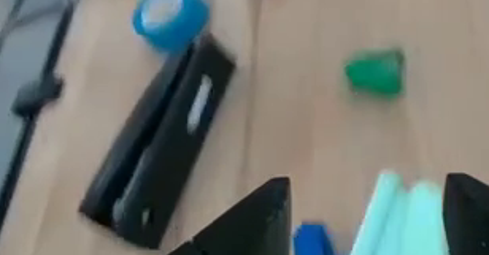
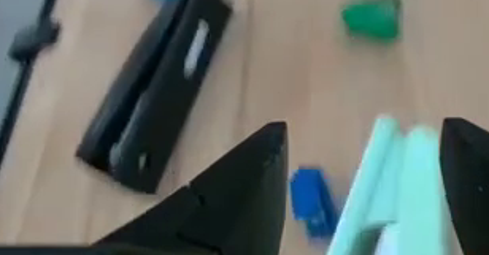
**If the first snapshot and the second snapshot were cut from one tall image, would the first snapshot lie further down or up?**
up

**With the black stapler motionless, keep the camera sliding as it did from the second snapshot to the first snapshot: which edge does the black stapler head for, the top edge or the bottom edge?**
the bottom edge

